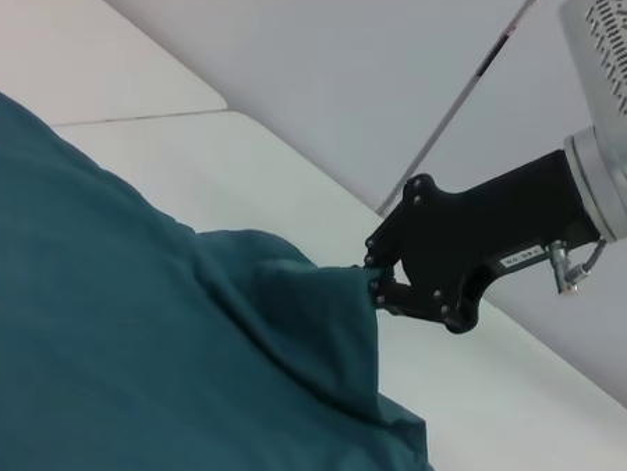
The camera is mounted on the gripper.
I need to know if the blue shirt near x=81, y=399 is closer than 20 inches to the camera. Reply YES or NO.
YES

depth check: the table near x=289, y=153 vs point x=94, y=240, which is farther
The table near x=289, y=153

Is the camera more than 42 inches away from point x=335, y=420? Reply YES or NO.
NO

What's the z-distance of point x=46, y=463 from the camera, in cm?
34.0 centimetres

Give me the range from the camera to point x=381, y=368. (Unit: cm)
57.3 centimetres

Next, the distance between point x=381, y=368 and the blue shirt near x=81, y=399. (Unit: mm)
243 millimetres

